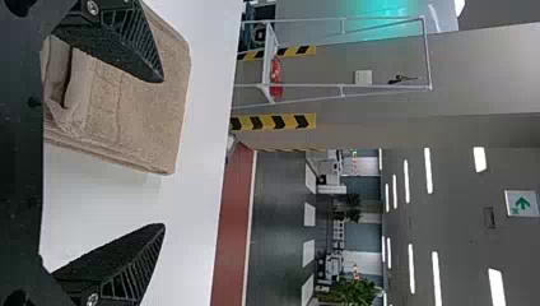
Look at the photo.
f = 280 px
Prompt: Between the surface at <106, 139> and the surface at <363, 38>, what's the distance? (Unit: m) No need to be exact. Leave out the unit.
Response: 2.4

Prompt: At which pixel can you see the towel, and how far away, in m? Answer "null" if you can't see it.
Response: <143, 117>, 0.3 metres

